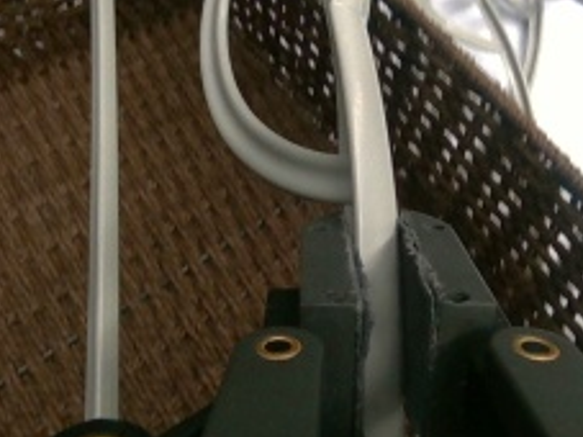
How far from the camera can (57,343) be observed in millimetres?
267

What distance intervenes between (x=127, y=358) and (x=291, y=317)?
20.3cm

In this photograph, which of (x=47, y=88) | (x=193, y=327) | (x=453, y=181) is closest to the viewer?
(x=453, y=181)

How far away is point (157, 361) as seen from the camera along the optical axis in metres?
0.27

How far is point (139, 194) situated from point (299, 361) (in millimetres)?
250

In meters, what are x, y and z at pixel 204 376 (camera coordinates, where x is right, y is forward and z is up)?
(-0.040, 0.263, -0.074)

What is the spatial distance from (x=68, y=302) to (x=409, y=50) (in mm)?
198

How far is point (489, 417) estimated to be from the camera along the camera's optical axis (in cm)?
7.2

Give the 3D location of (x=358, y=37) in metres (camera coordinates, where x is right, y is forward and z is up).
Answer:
(0.015, 0.125, 0.041)

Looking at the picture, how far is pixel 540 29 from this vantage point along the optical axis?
399 millimetres

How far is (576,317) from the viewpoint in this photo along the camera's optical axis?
0.711 feet

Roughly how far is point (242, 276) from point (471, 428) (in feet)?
0.70

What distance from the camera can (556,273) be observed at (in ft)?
0.70

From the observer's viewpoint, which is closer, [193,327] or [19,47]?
[193,327]

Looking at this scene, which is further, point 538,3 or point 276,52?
point 538,3

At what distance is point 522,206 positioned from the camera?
216mm

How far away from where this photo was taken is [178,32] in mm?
357

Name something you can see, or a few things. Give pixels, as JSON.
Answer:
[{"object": "grey plastic hanger", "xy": [363, 134]}]
